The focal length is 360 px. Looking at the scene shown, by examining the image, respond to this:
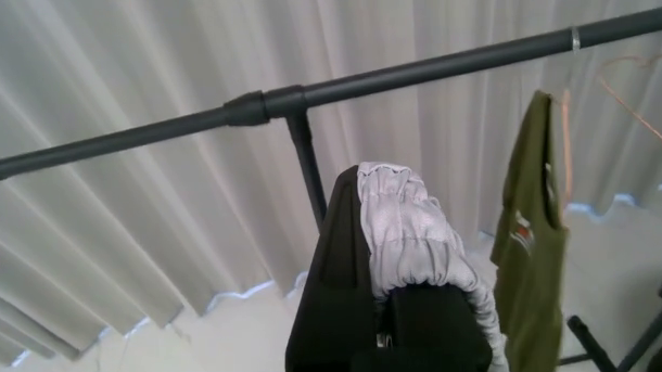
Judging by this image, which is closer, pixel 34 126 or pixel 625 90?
pixel 34 126

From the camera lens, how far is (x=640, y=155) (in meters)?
1.358

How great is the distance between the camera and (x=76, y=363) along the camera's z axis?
4.759ft

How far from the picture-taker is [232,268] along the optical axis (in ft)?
4.819

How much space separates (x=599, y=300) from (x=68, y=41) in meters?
1.820

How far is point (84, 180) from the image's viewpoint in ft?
3.480

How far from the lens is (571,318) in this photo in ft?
3.898

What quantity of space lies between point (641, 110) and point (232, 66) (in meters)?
1.361

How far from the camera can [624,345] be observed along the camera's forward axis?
1125 mm

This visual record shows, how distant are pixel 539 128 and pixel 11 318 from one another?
5.890 ft

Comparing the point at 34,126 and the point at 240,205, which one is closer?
the point at 34,126

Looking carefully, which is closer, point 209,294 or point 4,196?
point 4,196

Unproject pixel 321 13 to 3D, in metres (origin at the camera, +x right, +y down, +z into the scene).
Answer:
(-0.022, -0.438, 0.897)

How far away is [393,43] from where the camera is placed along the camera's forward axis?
985 mm

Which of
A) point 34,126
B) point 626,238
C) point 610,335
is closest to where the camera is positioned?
point 34,126

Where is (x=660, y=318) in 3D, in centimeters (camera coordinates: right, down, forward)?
(77.9, 31.3, 81.2)

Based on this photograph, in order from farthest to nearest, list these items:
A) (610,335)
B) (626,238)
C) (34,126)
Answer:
(626,238), (610,335), (34,126)

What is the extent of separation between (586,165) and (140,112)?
1615 millimetres

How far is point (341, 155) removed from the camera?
1175 millimetres

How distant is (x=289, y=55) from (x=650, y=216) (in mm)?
1633

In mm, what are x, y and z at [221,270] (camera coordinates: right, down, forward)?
(-448, 352, 1465)

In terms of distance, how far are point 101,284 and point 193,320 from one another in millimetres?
388

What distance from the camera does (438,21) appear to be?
3.203 ft
